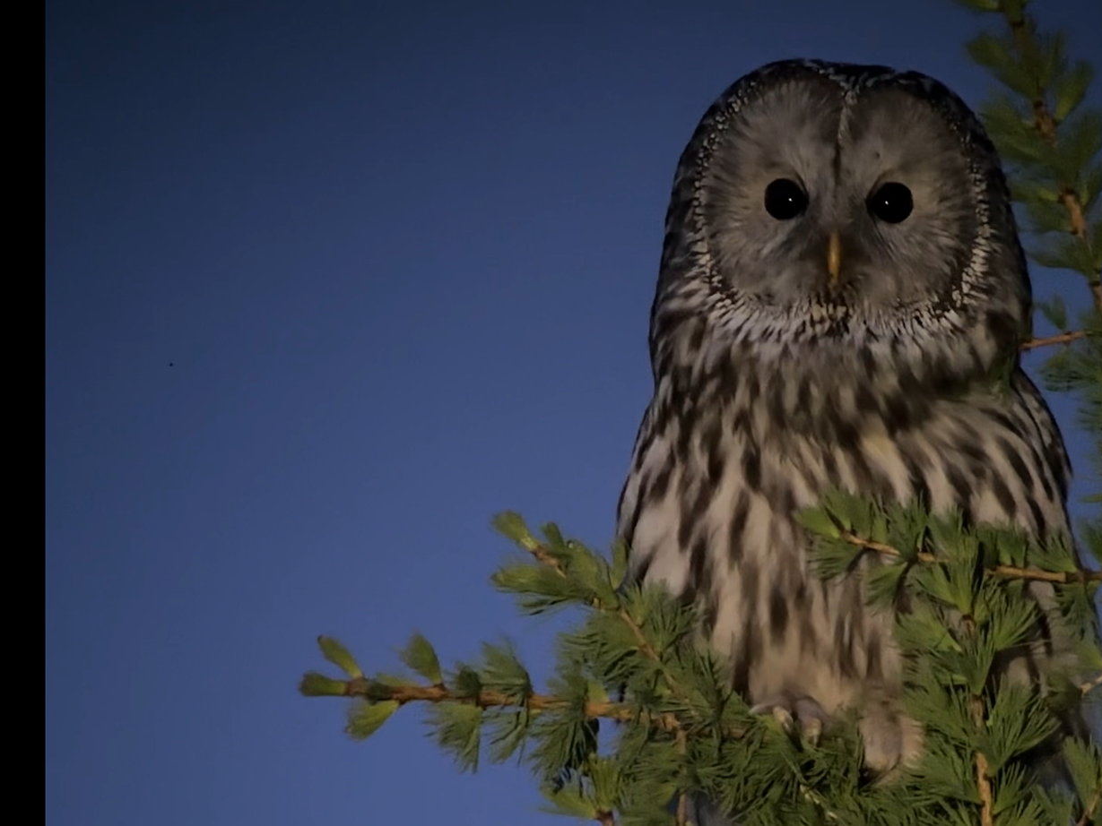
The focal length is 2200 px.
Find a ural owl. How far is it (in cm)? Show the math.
Pixel: (833, 373)
Opposite edges: (801, 717), (860, 66)
Size in the image = √((860 − 801)² + (717 − 66)²) = 654 px
Real size ≈ 30.0 cm
Distance = focal length × real size ÷ size in the image = 2200 × 30.0 ÷ 654 = 100.9 cm
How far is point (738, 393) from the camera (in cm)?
101.5
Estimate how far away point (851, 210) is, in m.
0.995
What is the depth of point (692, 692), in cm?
84.5
